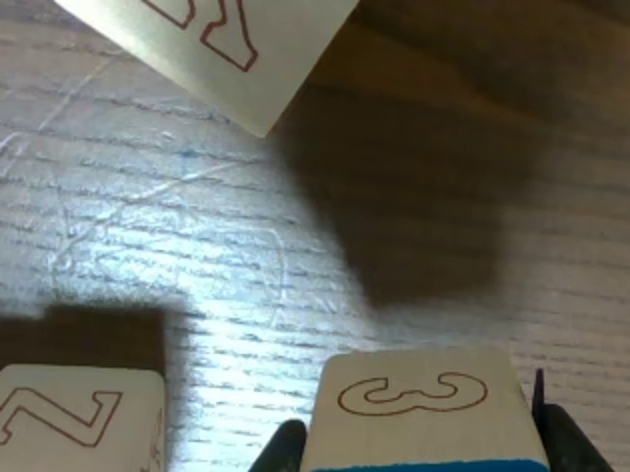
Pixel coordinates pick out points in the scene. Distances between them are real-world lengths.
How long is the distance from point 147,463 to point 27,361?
0.105 ft

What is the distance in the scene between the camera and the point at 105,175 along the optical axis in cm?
11.8

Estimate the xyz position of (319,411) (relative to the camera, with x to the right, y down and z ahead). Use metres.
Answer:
(0.001, 0.024, 0.091)

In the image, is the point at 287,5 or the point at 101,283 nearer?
the point at 287,5

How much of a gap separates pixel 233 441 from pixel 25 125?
72mm

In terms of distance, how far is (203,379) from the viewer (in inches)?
5.24

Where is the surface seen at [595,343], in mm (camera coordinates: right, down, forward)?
(59, 23, 130)

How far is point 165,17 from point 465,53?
0.05 m

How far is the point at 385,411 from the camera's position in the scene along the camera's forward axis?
0.292 feet

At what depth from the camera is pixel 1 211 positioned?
0.396 ft

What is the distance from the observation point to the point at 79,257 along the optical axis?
0.12m

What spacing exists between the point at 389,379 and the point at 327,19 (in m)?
0.05

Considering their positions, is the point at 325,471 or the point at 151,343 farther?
the point at 151,343

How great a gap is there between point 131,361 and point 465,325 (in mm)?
66

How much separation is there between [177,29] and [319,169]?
0.04m

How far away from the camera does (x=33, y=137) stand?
11.6cm

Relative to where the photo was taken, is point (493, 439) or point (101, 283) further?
point (101, 283)

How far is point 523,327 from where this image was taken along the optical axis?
12.9cm

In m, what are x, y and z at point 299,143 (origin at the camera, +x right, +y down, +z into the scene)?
(-0.002, -0.016, 0.116)

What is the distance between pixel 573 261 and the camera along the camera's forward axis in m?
0.12

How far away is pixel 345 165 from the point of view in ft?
0.38
